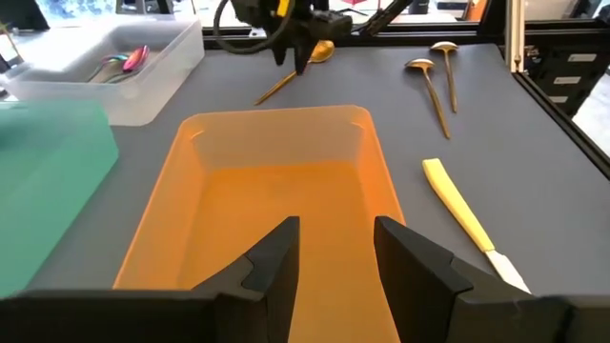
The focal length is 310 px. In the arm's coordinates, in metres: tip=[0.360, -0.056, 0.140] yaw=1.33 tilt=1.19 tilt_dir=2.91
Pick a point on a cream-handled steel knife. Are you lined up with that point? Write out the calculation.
Cream-handled steel knife: pixel (439, 180)
Spot straight below the gripper: below the image
Error right in the image ≈ 0.120 m
Error up in the image ≈ 0.159 m
Image right, in the arm's axes = (cos(yaw), sin(yaw)) = (cos(1.33), sin(1.33)) = (0.238, 0.971)
Image up, in the arm's axes = (-sin(yaw), cos(yaw)) = (-0.971, 0.238)
Move = error right × image right + error up × image up = 0.120 × (0.238, 0.971) + 0.159 × (-0.971, 0.238) = (-0.126, 0.154) m
Target = tip + move = (0.360, -0.056) + (-0.126, 0.154) = (0.234, 0.098) m
Length of the move = √((-0.126)² + 0.154²) = 0.199 m
Lined up (within 0.02 m)? 0.199 ≥ 0.02, so no
